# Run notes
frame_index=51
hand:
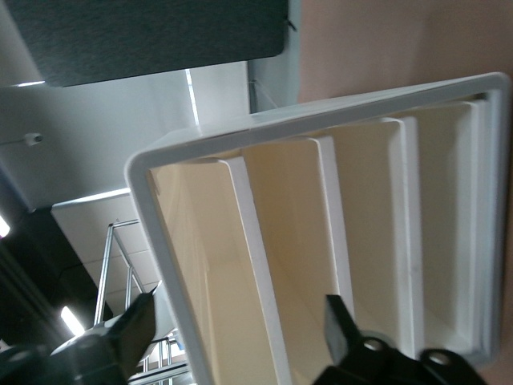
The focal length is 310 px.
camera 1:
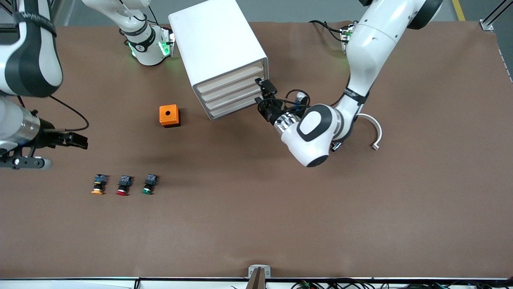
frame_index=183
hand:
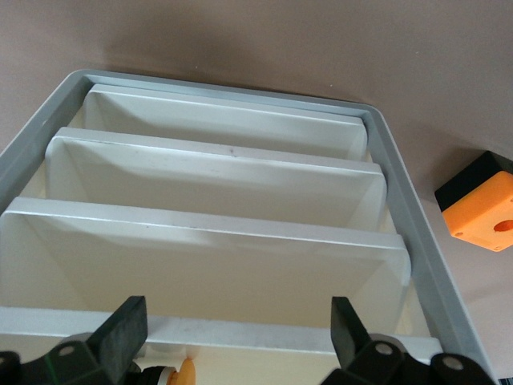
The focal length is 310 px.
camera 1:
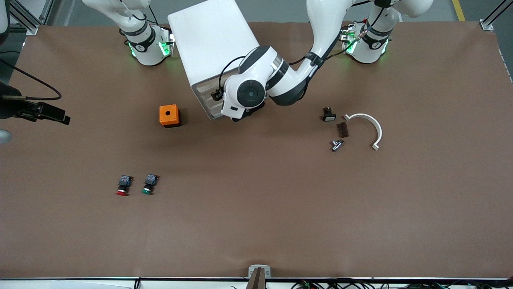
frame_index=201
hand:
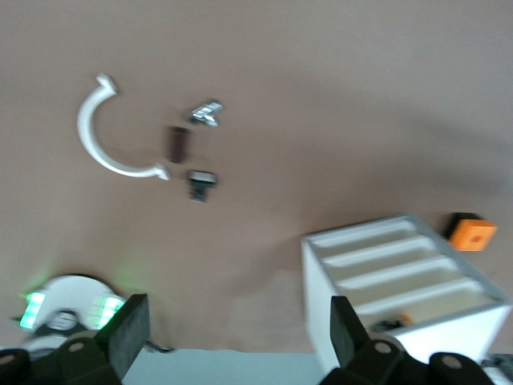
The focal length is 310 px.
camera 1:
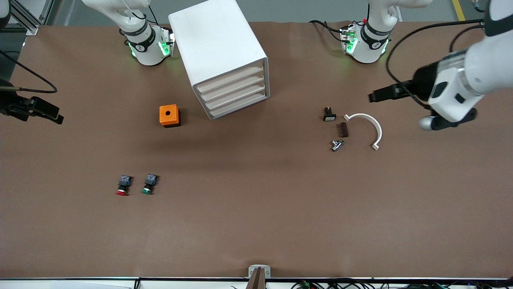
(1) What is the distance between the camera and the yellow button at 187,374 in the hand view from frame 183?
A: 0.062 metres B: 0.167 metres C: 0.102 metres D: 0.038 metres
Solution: B
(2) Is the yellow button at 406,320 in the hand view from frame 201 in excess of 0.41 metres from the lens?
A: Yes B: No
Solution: A
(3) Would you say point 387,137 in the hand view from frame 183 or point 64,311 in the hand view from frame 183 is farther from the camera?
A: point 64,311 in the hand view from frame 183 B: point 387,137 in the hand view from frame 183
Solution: B
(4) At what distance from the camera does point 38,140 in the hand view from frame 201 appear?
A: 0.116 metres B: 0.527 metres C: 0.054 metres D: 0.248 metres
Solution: B
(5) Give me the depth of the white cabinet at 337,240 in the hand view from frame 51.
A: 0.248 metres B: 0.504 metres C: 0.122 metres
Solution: A
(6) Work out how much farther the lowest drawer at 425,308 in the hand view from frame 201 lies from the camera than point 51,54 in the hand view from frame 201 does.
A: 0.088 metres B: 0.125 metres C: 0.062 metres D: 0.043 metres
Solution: A
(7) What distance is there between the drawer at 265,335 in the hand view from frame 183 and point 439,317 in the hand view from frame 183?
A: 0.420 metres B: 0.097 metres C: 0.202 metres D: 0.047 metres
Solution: B
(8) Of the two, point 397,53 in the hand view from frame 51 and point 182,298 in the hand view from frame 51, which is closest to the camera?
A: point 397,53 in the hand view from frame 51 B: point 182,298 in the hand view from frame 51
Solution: B
